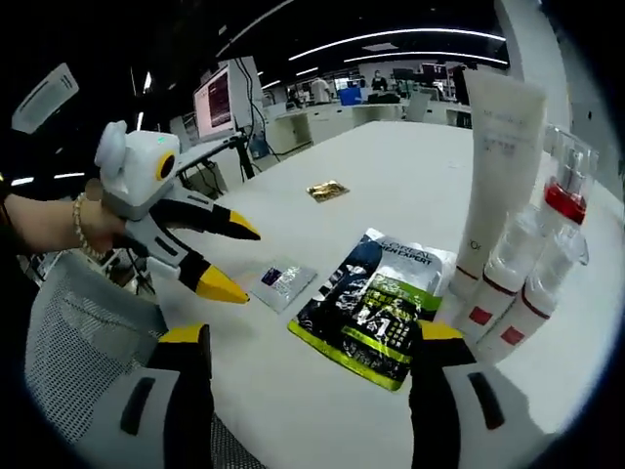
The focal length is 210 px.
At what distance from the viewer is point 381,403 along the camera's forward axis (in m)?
0.11

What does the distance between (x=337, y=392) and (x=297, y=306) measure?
9.8 centimetres

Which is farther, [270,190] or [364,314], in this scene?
[270,190]

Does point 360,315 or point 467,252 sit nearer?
point 467,252

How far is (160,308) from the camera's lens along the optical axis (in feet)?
0.78

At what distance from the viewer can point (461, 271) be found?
14.5 centimetres

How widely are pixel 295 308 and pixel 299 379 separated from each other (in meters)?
0.08

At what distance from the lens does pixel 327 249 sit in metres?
0.26

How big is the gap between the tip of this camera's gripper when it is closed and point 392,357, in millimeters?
69

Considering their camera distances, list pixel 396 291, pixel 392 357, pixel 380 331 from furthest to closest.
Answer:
pixel 396 291 > pixel 380 331 > pixel 392 357

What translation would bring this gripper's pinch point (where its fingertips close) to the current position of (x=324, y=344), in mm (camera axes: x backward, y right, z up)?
(-34, 2, -40)

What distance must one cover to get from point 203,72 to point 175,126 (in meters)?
1.60

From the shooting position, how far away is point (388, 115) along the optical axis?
243.0 cm

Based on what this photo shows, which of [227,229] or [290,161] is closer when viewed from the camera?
[227,229]

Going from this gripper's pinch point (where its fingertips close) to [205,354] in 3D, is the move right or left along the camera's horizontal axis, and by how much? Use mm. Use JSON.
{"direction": "left", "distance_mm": 60}

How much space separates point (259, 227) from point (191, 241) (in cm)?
15.6

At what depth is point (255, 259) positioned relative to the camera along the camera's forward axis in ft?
0.92

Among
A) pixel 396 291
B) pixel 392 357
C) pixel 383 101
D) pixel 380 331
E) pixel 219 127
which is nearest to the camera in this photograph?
pixel 392 357

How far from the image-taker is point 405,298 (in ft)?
0.57

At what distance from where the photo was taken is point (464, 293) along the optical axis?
0.479 ft

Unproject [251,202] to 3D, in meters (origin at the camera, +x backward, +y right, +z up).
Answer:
(-0.441, -0.129, 0.072)

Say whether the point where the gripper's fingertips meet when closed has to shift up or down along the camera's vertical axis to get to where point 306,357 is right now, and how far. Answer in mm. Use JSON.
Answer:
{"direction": "down", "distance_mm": 50}

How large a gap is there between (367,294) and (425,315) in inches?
2.38

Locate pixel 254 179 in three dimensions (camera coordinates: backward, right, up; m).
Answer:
(-0.571, -0.160, 0.162)

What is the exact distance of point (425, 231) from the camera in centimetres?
24.2

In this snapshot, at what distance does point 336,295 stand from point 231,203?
36.6 centimetres

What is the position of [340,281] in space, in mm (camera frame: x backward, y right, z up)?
(-212, 32, -49)
